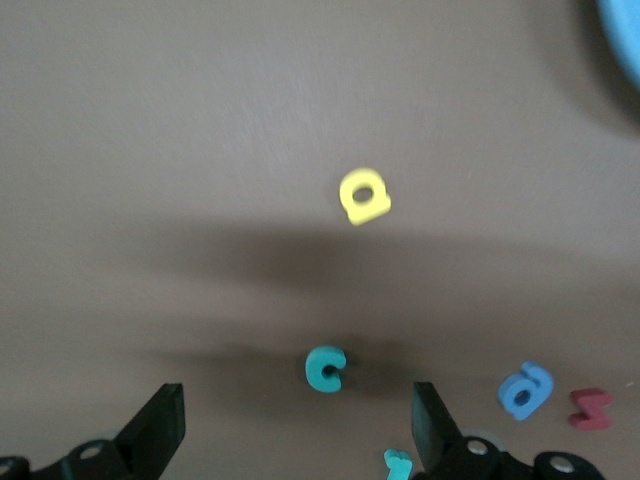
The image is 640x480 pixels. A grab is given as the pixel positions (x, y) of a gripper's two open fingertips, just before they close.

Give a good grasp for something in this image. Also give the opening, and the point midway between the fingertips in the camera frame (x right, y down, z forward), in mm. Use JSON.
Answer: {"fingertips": [[323, 213], [400, 177]], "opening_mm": 46, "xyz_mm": [21, -27, 211]}

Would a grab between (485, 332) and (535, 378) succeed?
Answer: No

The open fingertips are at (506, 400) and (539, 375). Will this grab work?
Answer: No

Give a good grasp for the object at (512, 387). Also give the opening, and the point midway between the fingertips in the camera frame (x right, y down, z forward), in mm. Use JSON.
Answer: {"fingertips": [[500, 363], [544, 411]], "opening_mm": 47, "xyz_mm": [124, 89, 238]}

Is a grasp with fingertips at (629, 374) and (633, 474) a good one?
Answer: No

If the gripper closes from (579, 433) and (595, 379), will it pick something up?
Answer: Yes

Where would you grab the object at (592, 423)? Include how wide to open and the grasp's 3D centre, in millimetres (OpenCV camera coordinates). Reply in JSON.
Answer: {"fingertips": [[581, 445], [592, 365]], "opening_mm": 55, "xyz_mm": [168, 103, 244]}

